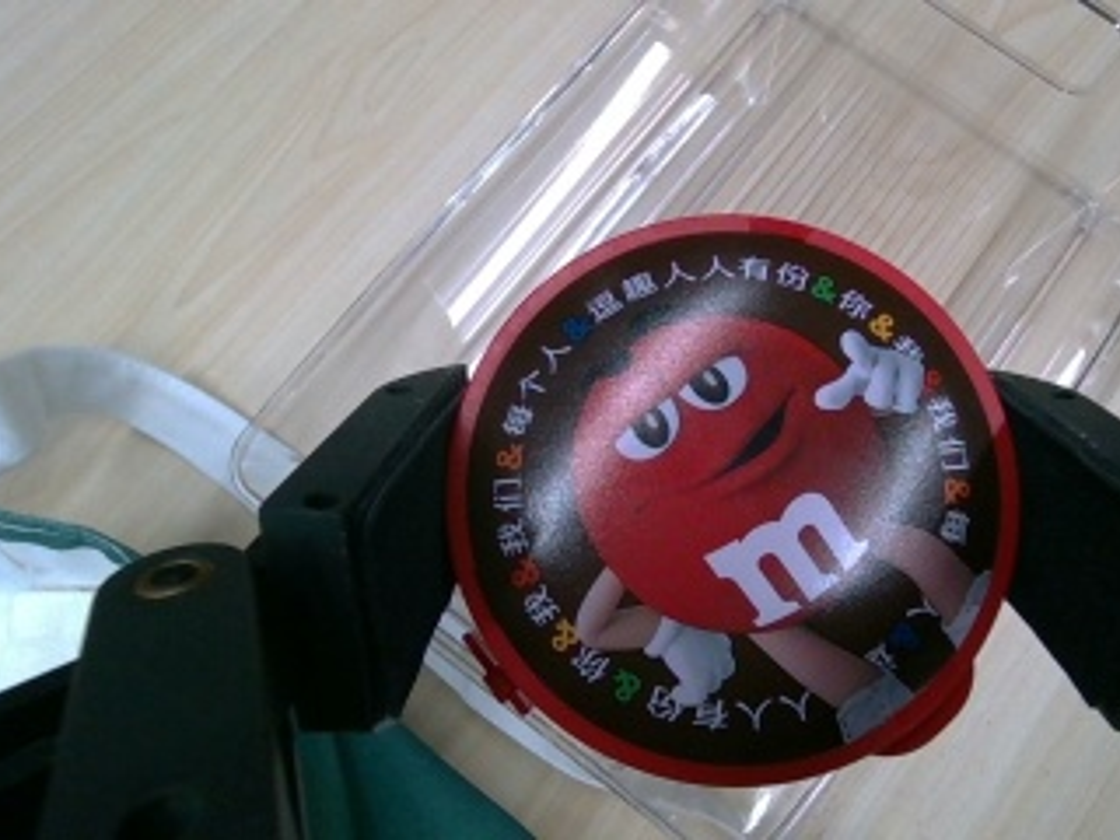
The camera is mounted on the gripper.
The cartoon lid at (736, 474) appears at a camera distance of 0.087m.
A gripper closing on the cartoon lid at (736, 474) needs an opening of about 0.066m.
